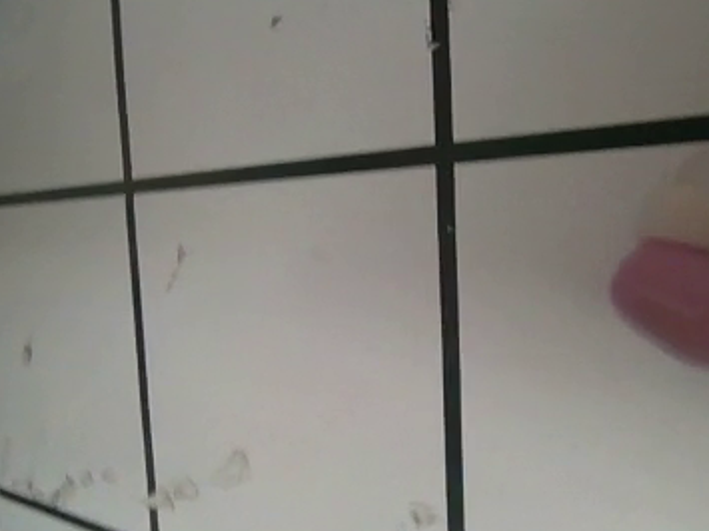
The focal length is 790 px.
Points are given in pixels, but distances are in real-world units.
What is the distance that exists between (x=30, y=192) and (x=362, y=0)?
0.448ft

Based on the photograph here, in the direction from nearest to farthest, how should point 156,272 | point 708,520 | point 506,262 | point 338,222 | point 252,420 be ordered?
point 708,520
point 506,262
point 338,222
point 252,420
point 156,272

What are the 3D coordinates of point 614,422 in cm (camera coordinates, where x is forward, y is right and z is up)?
(12.7, 4.3, -2.6)

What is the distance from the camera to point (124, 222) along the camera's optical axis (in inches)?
8.37

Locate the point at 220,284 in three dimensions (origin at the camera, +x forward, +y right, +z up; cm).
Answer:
(18.9, -3.2, -0.5)

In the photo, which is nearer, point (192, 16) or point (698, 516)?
point (698, 516)

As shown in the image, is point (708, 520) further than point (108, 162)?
No

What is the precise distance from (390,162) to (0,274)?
164mm

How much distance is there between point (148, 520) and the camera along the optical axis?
0.217m

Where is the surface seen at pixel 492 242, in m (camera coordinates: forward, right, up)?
(0.140, 0.024, 0.004)

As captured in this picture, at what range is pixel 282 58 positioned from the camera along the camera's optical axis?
0.170m

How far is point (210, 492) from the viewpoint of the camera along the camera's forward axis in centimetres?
19.7

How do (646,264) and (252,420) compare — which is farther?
(252,420)

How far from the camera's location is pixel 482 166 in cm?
14.0

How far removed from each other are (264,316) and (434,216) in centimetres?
5.2

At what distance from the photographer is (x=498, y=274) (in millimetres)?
139

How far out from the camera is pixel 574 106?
0.128 meters

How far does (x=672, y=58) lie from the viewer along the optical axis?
0.118 metres

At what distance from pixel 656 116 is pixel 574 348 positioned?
39 millimetres

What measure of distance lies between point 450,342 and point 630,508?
0.141 feet

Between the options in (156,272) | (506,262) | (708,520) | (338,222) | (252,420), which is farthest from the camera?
(156,272)

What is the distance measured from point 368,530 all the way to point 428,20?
102 millimetres

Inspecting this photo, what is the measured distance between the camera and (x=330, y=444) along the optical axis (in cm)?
16.9
